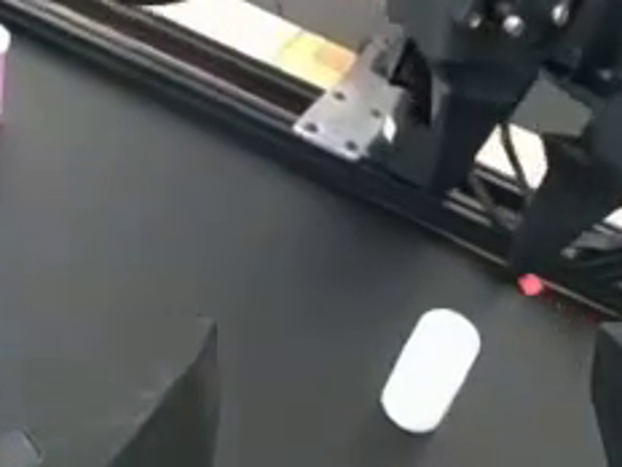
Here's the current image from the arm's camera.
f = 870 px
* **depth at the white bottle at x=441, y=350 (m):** 0.42
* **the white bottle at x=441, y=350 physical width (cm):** 3
